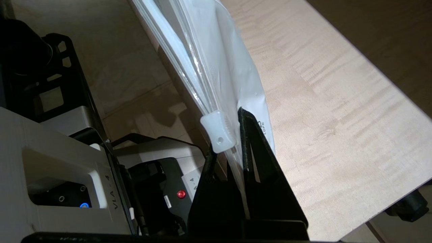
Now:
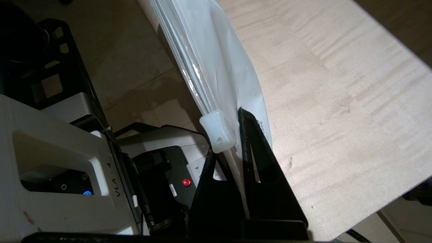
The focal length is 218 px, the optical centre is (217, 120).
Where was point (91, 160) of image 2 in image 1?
[91, 173]
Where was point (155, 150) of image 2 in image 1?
[150, 161]
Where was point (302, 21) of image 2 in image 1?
[293, 49]
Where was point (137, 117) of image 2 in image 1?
[133, 128]
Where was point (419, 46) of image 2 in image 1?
[396, 75]
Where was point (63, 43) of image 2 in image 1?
[66, 57]
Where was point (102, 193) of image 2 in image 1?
[101, 206]
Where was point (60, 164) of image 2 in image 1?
[61, 177]
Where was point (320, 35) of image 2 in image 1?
[309, 62]
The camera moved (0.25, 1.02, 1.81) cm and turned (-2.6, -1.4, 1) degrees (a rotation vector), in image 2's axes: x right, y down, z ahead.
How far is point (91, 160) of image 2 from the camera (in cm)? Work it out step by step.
Same point in image 1: (91, 173)
Lens distortion: small
Corrected for the turn = (91, 173) rotated by (2.6, 1.4, -1) degrees = (100, 164)
Parallax in x = 100 - 91 = 9 px, too small to triangulate
Estimated depth ~ 32.6 cm
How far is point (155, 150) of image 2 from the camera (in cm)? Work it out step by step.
Same point in image 1: (150, 161)
Lens distortion: small
Corrected for the turn = (150, 161) rotated by (2.6, 1.4, -1) degrees = (157, 152)
Parallax in x = 157 - 155 = 2 px, too small to triangulate
Estimated depth ~ 76.6 cm
